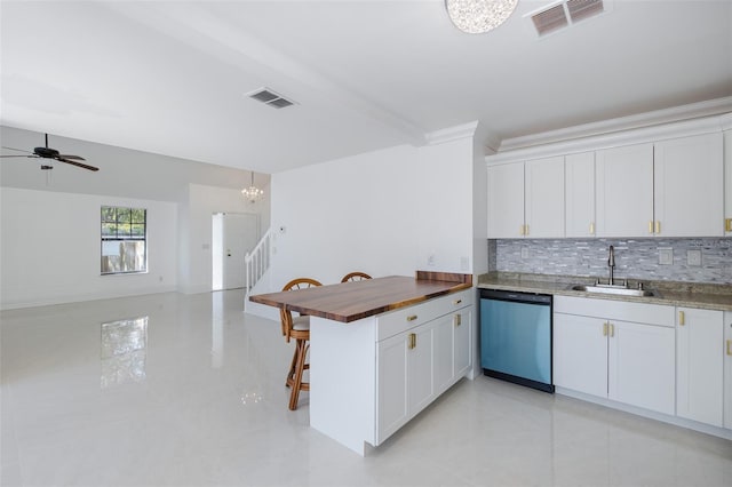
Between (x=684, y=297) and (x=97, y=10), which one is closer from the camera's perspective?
(x=97, y=10)

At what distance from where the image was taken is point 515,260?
374 cm

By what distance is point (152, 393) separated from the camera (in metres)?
2.95

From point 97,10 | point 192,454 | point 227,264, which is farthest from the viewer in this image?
point 227,264

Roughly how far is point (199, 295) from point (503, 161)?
25.5 feet

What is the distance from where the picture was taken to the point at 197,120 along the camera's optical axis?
321cm

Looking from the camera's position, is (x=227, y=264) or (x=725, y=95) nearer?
(x=725, y=95)

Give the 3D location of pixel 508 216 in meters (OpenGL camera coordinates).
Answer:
(1.53, 0.29, -3.52)

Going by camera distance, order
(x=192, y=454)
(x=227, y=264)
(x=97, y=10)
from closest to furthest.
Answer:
(x=97, y=10), (x=192, y=454), (x=227, y=264)

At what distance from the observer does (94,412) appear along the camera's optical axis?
8.64 ft

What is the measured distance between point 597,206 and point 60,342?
670 centimetres

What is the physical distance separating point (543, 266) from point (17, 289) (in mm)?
9396

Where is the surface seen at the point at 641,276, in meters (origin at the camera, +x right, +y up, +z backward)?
(2.56, -0.30, -3.05)

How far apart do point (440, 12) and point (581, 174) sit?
221cm

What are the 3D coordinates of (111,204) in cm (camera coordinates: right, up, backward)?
(-604, 94, -777)

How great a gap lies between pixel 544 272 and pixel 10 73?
4.83m

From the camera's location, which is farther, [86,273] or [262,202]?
[262,202]

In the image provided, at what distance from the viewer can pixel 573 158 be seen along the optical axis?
3.12 m

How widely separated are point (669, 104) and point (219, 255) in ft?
30.9

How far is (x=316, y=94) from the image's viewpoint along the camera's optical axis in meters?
2.50

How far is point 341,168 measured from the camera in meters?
4.77

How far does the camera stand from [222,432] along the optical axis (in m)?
2.35

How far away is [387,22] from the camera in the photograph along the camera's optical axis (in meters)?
1.79
